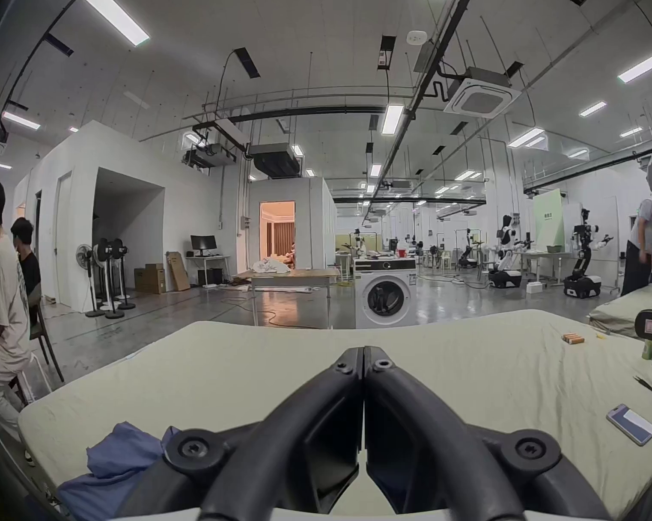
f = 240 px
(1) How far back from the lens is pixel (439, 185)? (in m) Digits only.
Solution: 8.40
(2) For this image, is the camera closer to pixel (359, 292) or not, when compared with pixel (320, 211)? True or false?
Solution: true
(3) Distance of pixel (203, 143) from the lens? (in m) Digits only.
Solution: 5.79
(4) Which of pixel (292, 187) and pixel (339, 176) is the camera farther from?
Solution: pixel (339, 176)
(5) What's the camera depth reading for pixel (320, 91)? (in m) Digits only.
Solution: 5.68
